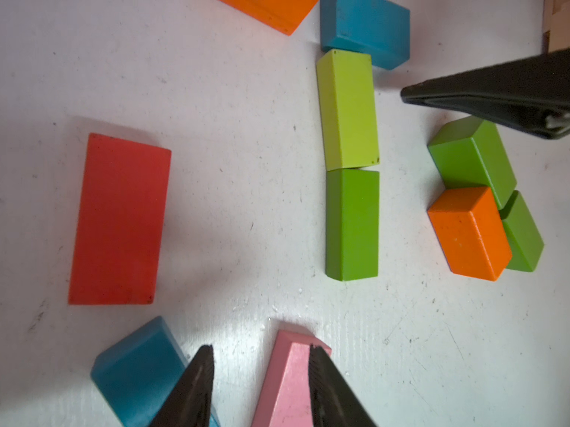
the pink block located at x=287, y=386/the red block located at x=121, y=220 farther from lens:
the pink block
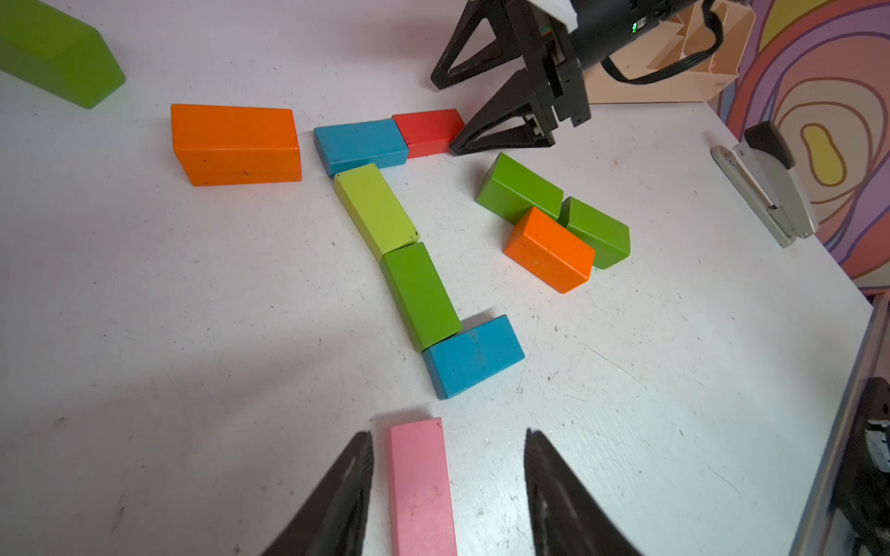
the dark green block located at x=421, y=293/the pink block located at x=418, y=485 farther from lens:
the dark green block
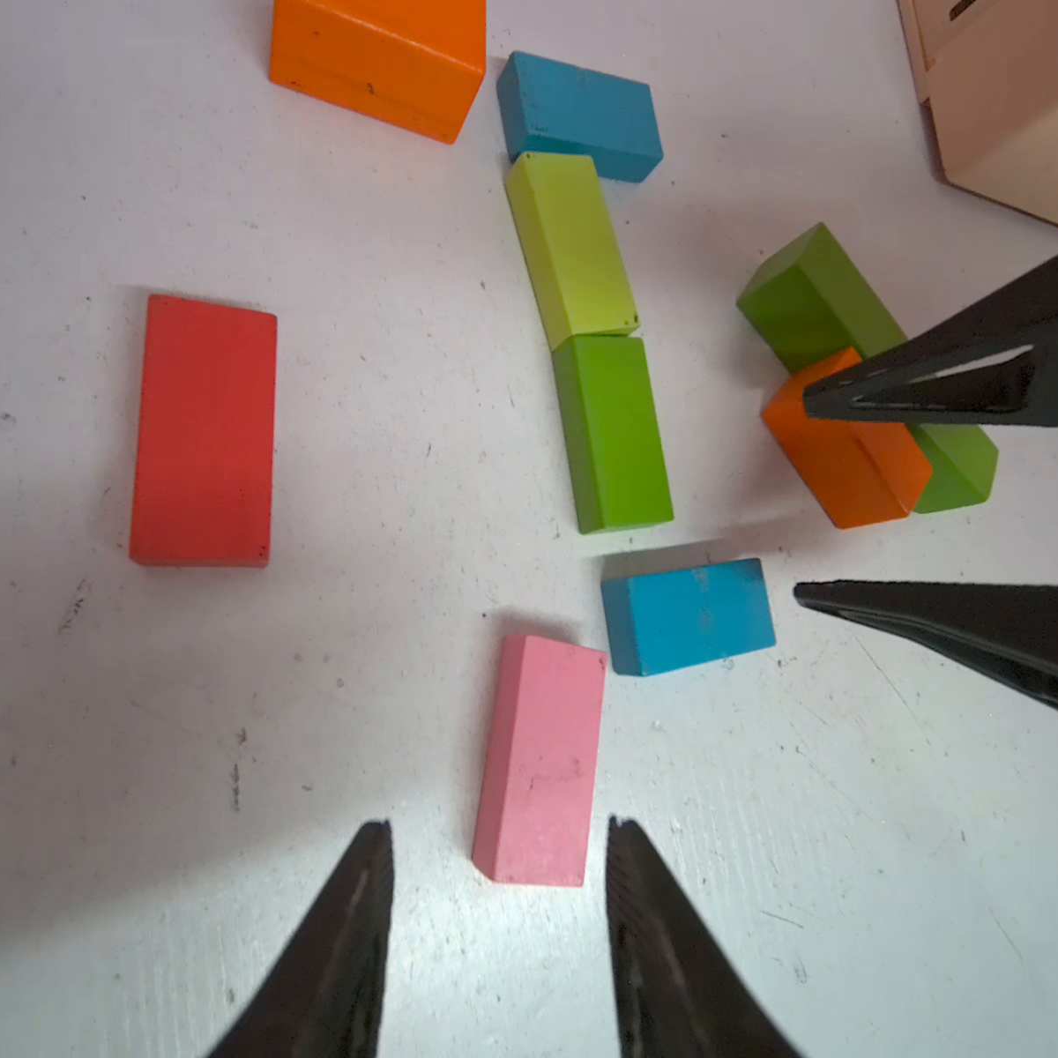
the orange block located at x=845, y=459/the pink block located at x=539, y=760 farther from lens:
the orange block
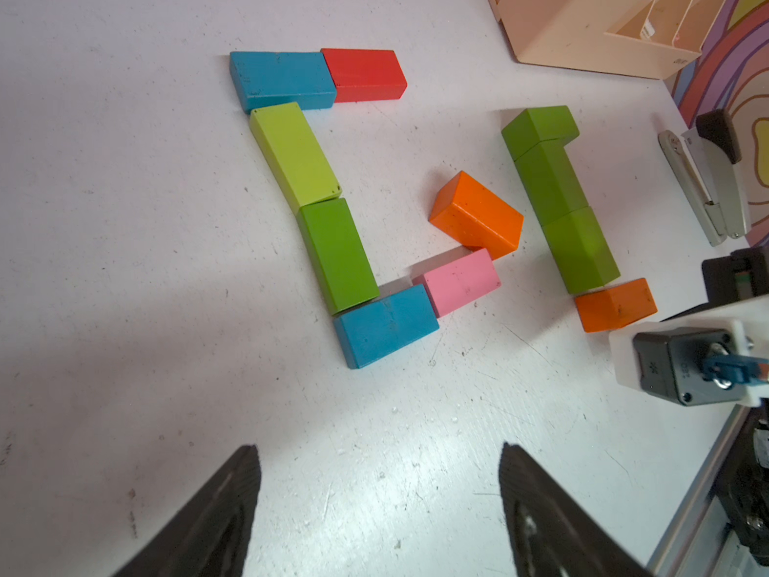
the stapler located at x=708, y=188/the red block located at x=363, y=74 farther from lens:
the stapler
